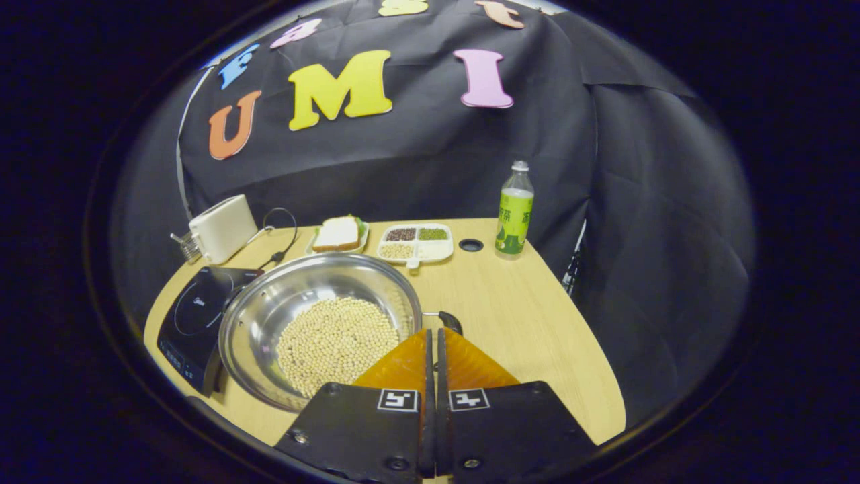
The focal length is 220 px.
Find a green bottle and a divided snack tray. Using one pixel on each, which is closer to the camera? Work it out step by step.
Green bottle: pixel (518, 190), depth ≈ 35.3 cm
Divided snack tray: pixel (431, 251), depth ≈ 44.8 cm
Comparison: 35.3 < 44.8
Closer: green bottle
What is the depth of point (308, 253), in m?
0.450
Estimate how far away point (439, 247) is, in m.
0.458
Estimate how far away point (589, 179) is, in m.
0.651
